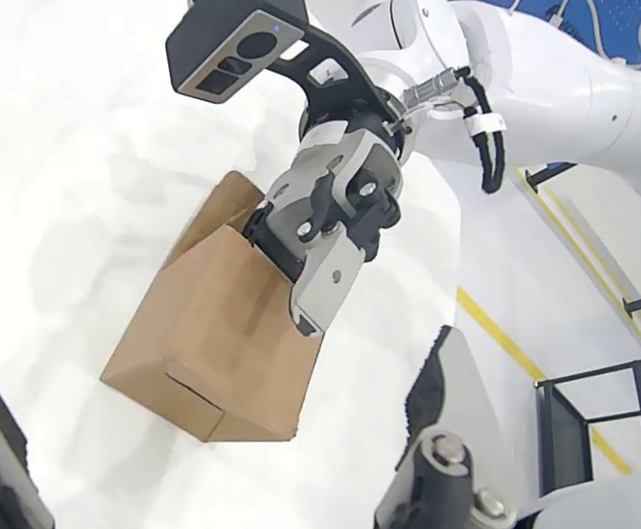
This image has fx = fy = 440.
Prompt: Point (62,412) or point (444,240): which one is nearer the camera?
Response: Point (62,412)

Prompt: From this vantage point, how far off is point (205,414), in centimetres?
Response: 21.9 cm

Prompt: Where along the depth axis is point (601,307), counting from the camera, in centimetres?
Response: 329.5 cm

